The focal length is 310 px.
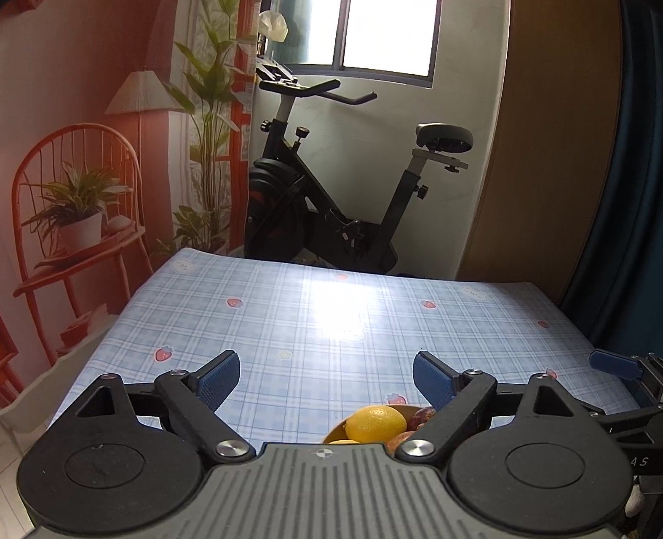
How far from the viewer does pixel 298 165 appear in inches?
48.81

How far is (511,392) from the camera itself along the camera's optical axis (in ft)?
0.280

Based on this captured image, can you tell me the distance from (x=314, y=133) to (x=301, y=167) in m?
0.331

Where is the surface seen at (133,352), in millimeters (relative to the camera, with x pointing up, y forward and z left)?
(-116, 372, 281)

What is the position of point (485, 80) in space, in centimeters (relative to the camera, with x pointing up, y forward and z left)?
(82.0, 106.4, -66.6)

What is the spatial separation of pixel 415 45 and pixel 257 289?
144.2 cm

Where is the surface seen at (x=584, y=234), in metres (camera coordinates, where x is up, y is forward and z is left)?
(0.096, 0.603, -0.637)

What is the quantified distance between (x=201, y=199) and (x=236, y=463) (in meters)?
1.123

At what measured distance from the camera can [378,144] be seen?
136.6 cm

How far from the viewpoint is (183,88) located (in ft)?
2.585

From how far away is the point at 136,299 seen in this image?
0.480m

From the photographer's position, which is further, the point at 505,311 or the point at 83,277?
the point at 83,277

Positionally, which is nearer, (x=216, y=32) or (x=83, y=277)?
(x=83, y=277)

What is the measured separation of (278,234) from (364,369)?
1.060 meters

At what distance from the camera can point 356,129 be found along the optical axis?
1.374m

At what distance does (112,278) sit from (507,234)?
1104 mm

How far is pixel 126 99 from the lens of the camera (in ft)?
2.049

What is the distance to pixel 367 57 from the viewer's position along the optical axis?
1.346 metres

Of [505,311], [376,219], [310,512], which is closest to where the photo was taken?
[310,512]

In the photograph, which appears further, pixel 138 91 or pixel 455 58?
pixel 455 58

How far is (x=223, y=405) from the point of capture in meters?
0.332

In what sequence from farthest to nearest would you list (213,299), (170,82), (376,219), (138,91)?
(376,219)
(170,82)
(138,91)
(213,299)
